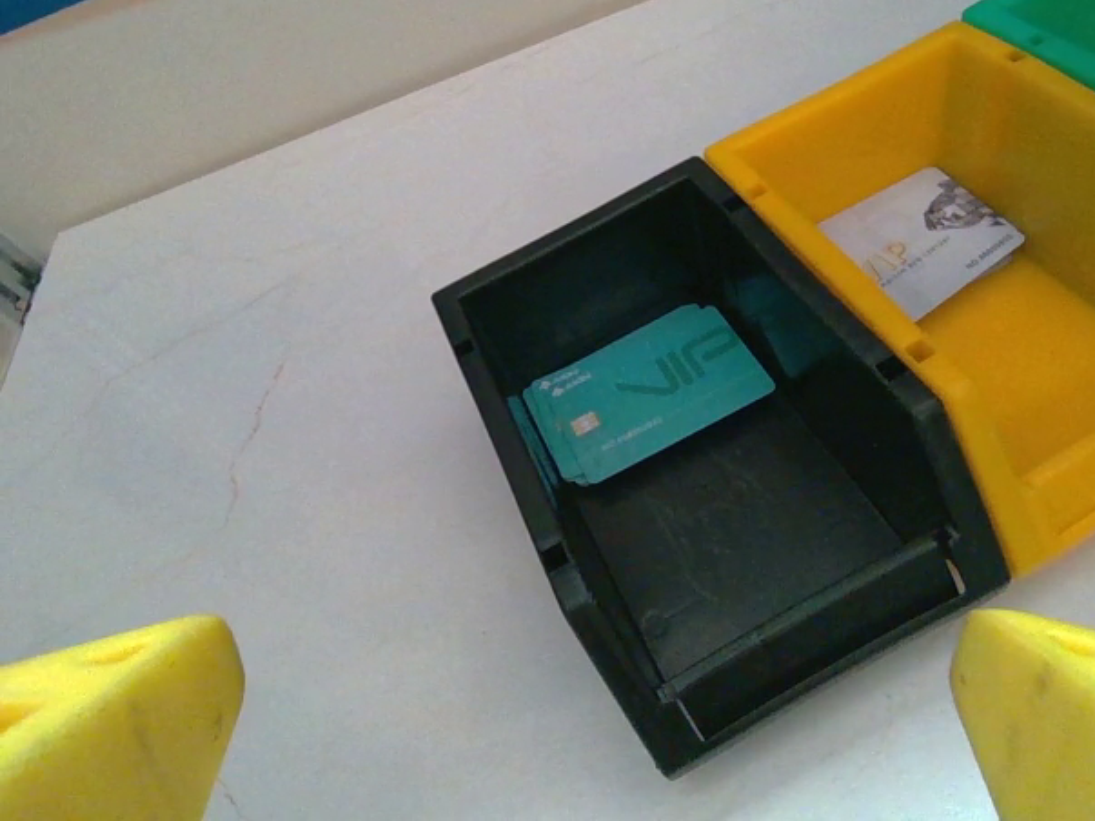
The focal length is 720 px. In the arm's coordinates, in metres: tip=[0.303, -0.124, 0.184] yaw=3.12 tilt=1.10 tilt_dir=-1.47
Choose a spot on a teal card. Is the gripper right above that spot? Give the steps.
Teal card: pixel (645, 395)
Spot straight below the gripper: (722, 802)
Error right in the image ≈ -0.013 m
Error up in the image ≈ 0.149 m
Image right, in the arm's axes = (cos(yaw), sin(yaw)) = (cos(3.12), sin(3.12)) = (-1.000, 0.022)
Image up, in the arm's axes = (-sin(yaw), cos(yaw)) = (-0.022, -1.000)
Move = error right × image right + error up × image up = -0.013 × (-1.000, 0.022) + 0.149 × (-0.022, -1.000) = (0.010, -0.149) m
Target = tip + move = (0.303, -0.124) + (0.010, -0.149) = (0.313, -0.273) m
Length of the move = √(0.010² + (-0.149)²) = 0.149 m
Lined up (within 0.02 m)? 0.149 ≥ 0.02, so no
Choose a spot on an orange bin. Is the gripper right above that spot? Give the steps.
Orange bin: pixel (1072, 405)
Spot straight below the gripper: (722, 802)
Error right in the image ≈ 0.143 m
Error up in the image ≈ 0.122 m
Image right, in the arm's axes = (cos(yaw), sin(yaw)) = (cos(3.12), sin(3.12)) = (-1.000, 0.022)
Image up, in the arm's axes = (-sin(yaw), cos(yaw)) = (-0.022, -1.000)
Move = error right × image right + error up × image up = 0.143 × (-1.000, 0.022) + 0.122 × (-0.022, -1.000) = (-0.146, -0.119) m
Target = tip + move = (0.303, -0.124) + (-0.146, -0.119) = (0.157, -0.243) m
Length of the move = √((-0.146)² + (-0.119)²) = 0.188 m
Lined up (within 0.02 m)? 0.188 ≥ 0.02, so no
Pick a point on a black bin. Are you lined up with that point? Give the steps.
Black bin: pixel (547, 296)
Spot straight below the gripper: (722, 802)
Error right in the image ≈ -0.044 m
Error up in the image ≈ 0.174 m
Image right, in the arm's axes = (cos(yaw), sin(yaw)) = (cos(3.12), sin(3.12)) = (-1.000, 0.022)
Image up, in the arm's axes = (-sin(yaw), cos(yaw)) = (-0.022, -1.000)
Move = error right × image right + error up × image up = -0.044 × (-1.000, 0.022) + 0.174 × (-0.022, -1.000) = (0.040, -0.175) m
Target = tip + move = (0.303, -0.124) + (0.040, -0.175) = (0.343, -0.299) m
Length of the move = √(0.040² + (-0.175)²) = 0.180 m
Lined up (within 0.02 m)? 0.180 ≥ 0.02, so no
